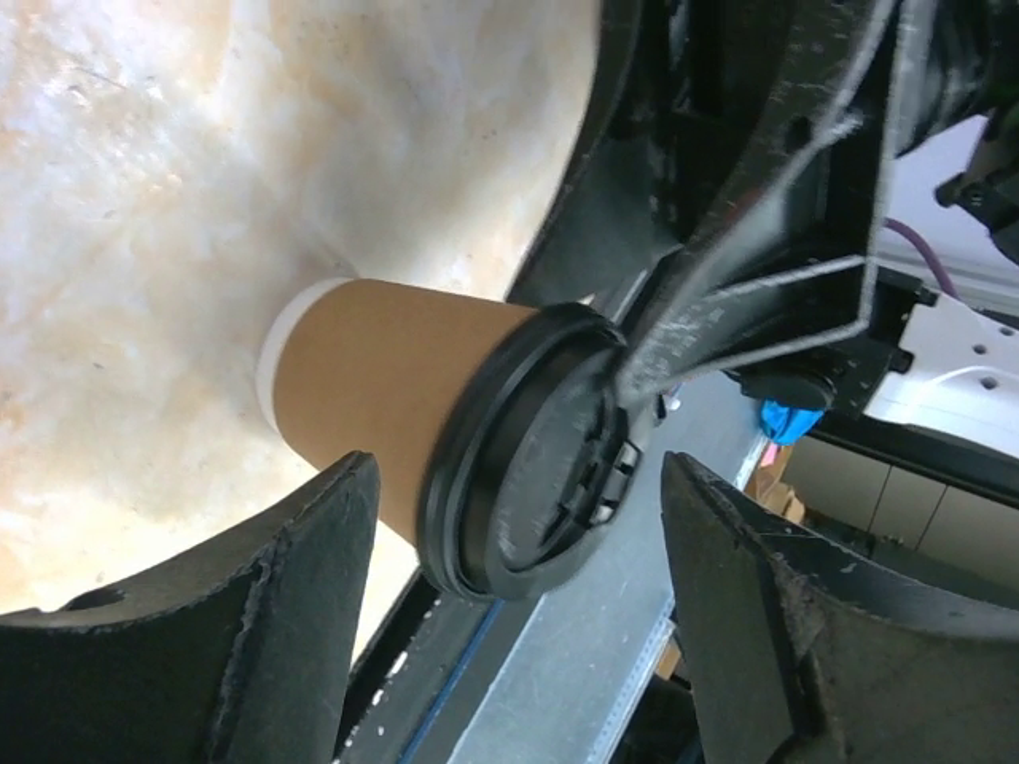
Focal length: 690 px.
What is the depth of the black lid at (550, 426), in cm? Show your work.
Actual span ≈ 8.2 cm
Endpoints: (466, 595), (604, 319)
Span in the image = √((604 − 466)² + (595 − 319)²) = 309 px
Distance from the camera = focal length × actual span / span in the image = 690 × 8.2 / 309 = 18.3 cm
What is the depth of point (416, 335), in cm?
18.8
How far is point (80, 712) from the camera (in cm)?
5.3
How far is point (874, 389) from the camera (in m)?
0.379
